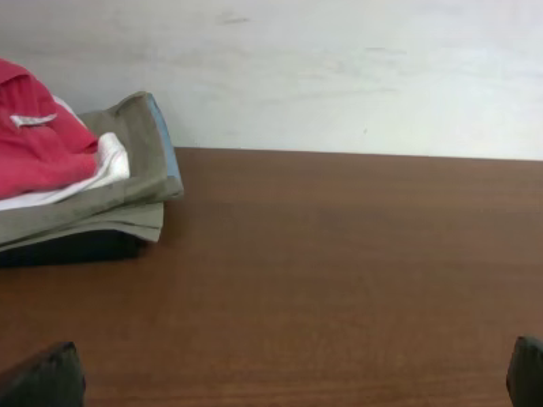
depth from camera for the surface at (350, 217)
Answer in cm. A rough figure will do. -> 48
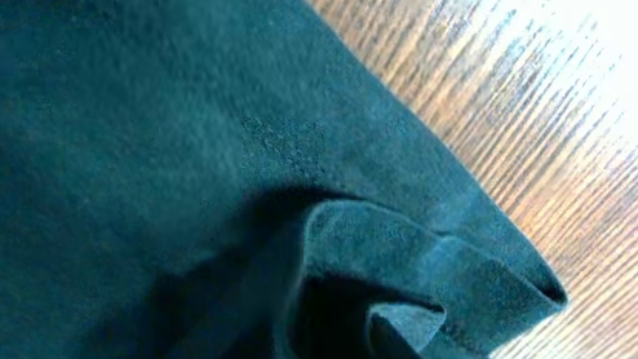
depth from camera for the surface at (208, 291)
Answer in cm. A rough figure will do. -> 10
